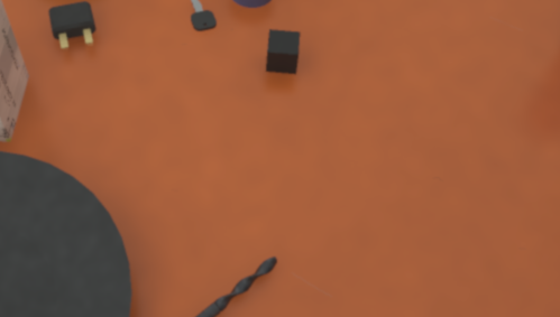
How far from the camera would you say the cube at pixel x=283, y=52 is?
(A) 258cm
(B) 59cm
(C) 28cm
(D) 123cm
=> (B) 59cm
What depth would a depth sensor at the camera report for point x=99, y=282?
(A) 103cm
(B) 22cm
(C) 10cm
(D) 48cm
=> (D) 48cm
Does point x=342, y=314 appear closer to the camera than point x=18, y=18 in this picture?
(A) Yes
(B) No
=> (A) Yes
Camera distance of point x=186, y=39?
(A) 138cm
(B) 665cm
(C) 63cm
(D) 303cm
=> (C) 63cm
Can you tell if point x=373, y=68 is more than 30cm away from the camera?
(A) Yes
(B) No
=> (A) Yes
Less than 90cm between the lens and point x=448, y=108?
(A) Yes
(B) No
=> (A) Yes
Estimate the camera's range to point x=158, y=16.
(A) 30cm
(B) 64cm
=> (B) 64cm
